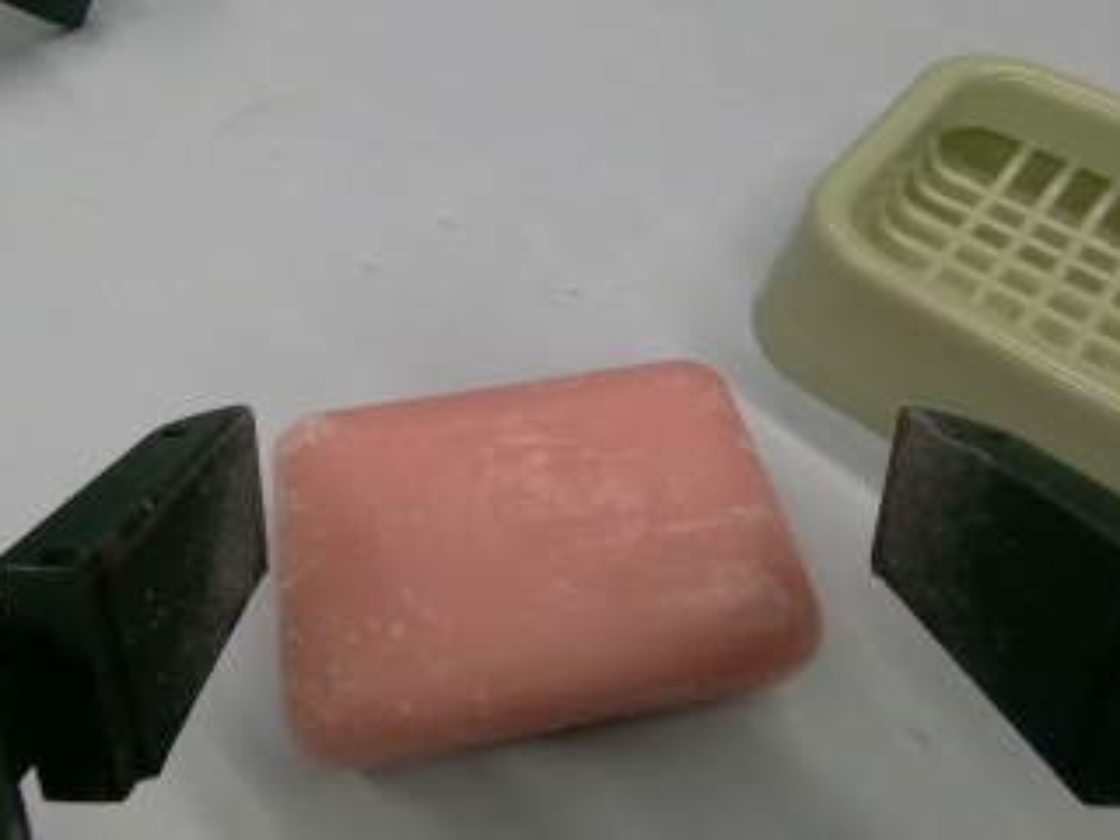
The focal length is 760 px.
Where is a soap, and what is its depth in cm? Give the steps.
Pixel: (540, 572)
Endpoints: (280, 601), (779, 511)
Span in pixels = √((779 - 280)² + (601 - 511)²) = 507 px
Physical span ≈ 7.4 cm
Distance = focal length · physical span / span in pixels = 760 · 7.4 / 507 = 11.1 cm
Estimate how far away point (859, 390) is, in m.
0.15
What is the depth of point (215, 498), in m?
0.09
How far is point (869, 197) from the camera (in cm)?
15.3
